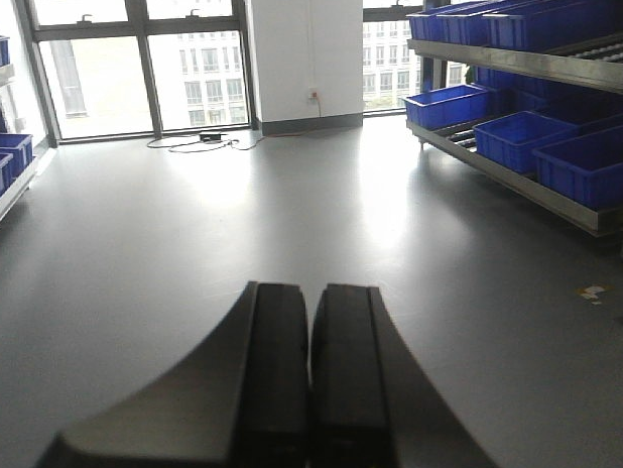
how far is it the point at [556, 113] to the point at [354, 149]
a. 1.2 metres b. 2.3 metres
Answer: a.
How far apart are the point at [161, 190] and the point at [530, 444] in real space, point to point?
a. 4.9 metres b. 2.3 metres
Answer: b.
What distance separates the point at [150, 204] from the point at [454, 223]?
a. 3.2 metres b. 1.6 metres
Answer: b.
